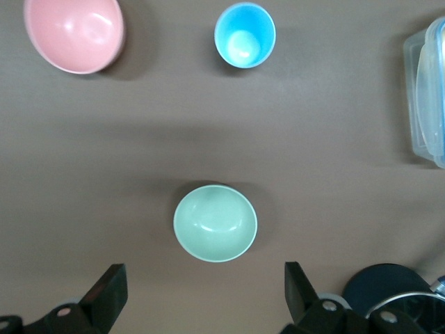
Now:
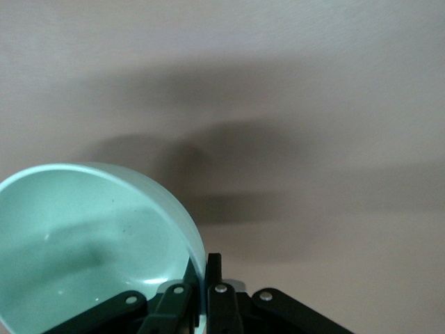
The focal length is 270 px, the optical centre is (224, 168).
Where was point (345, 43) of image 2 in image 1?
[270, 147]
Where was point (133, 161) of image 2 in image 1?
[172, 177]
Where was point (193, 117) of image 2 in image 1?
[206, 163]
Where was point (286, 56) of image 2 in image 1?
[248, 147]
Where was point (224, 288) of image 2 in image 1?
on the gripper
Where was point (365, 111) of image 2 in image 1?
[275, 173]
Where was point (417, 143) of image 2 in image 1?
[294, 190]
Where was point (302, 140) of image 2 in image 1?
[250, 181]
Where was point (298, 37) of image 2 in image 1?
[253, 141]
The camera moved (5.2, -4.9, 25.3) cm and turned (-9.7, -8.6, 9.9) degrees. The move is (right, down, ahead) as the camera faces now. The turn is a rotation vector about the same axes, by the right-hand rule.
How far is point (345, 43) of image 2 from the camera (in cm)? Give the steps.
Match in image 1: (270, 147)
Lens distortion: small
With the camera's turn undone = (270, 147) rotated by (9.7, 8.6, -9.9) degrees = (306, 86)
Parallax in y = 86 − 43 = 43 px
Pixels from centre = 86 − 168 = -82 px
Depth = (focal length × move down − pixels from centre × move ahead) ÷ parallax = (270 × (-4.9) − (-82) × 25.3) ÷ 43 = (-1323 − (-2074.6)) ÷ 43 = 751.6 ÷ 43 = 17.5 cm
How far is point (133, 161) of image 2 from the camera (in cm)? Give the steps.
Match in image 1: (172, 177)
Lens distortion: small
With the camera's turn undone = (172, 177) rotated by (9.7, 8.6, -9.9) degrees = (211, 137)
Parallax in x = 211 − 133 = 78 px
Pixels from centre = 211 − 224 = -13 px
Depth = (focal length × move right − pixels from centre × move ahead) ÷ parallax = (270 × 5.2 − (-13) × 25.3) ÷ 78 = (1404 − (-328.9)) ÷ 78 = 1732.9 ÷ 78 = 22.2 cm
